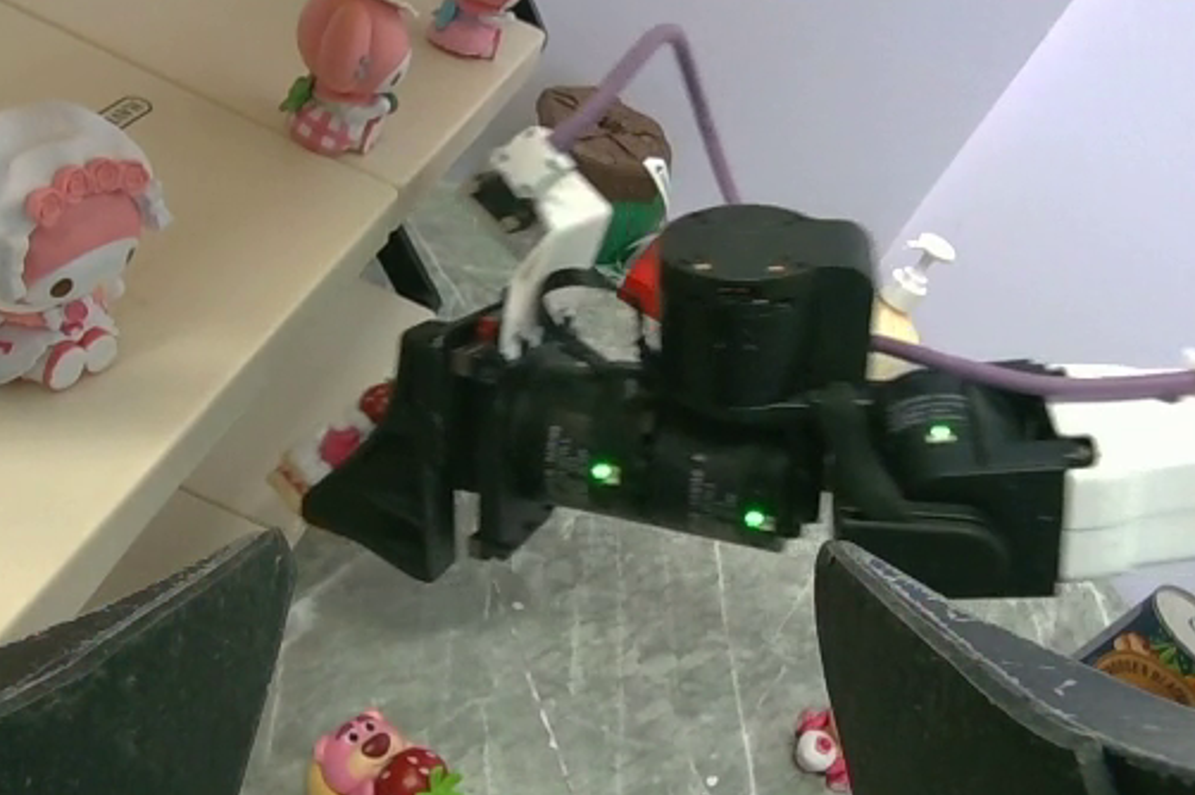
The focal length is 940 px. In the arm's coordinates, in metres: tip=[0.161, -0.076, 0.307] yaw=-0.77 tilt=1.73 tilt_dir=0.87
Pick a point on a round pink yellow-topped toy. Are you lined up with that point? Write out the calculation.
Round pink yellow-topped toy: at (384, 791)
Going straight down, the gripper lands at: (419, 761)
Offset right in the image ~ 0.030 m, after correcting for the viewing angle (in raw pixels, the point is left of the landing spot)
Offset up in the image ~ 0.095 m, after correcting for the viewing angle (in raw pixels, the point is below the landing spot)
Image right, in the arm's axes = (cos(yaw), sin(yaw)) = (cos(-0.77), sin(-0.77)) = (0.718, -0.696)
Image up, in the arm's axes = (-sin(yaw), cos(yaw)) = (0.696, 0.718)
Move = offset right * image right + offset up * image up = 0.030 * (0.718, -0.696) + 0.095 * (0.696, 0.718) = (0.088, 0.047) m
New position = tip + move = (0.161, -0.076) + (0.088, 0.047) = (0.249, -0.029) m
Distance to move = sqrt(0.088**2 + 0.047**2) = 0.100 m
Lined up (within 0.02 m)? 0.100 >= 0.02, so no
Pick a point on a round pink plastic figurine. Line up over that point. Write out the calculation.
Round pink plastic figurine: at (353, 24)
Going straight down, the gripper lands at: (419, 761)
Offset right in the image ~ -0.073 m
Offset up in the image ~ 0.219 m
Image right, in the arm's axes = (cos(yaw), sin(yaw)) = (cos(-0.77), sin(-0.77)) = (0.718, -0.696)
Image up, in the arm's axes = (-sin(yaw), cos(yaw)) = (0.696, 0.718)
Move = offset right * image right + offset up * image up = -0.073 * (0.718, -0.696) + 0.219 * (0.696, 0.718) = (0.100, 0.208) m
New position = tip + move = (0.161, -0.076) + (0.100, 0.208) = (0.261, 0.132) m
Distance to move = sqrt(0.100**2 + 0.208**2) = 0.231 m
Lined up to begin with (within 0.02 m)? 0.231 >= 0.02, so no
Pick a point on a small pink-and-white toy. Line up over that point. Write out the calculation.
Small pink-and-white toy: at (817, 748)
Going straight down, the gripper lands at: (419, 761)
Offset right in the image ~ 0.273 m
Offset up in the image ~ 0.190 m
Image right, in the arm's axes = (cos(yaw), sin(yaw)) = (cos(-0.77), sin(-0.77)) = (0.718, -0.696)
Image up, in the arm's axes = (-sin(yaw), cos(yaw)) = (0.696, 0.718)
Move = offset right * image right + offset up * image up = 0.273 * (0.718, -0.696) + 0.190 * (0.696, 0.718) = (0.328, -0.054) m
New position = tip + move = (0.161, -0.076) + (0.328, -0.054) = (0.489, -0.130) m
Distance to move = sqrt(0.328**2 + (-0.054)**2) = 0.332 m
Lined up to begin with (within 0.02 m)? 0.332 >= 0.02, so no
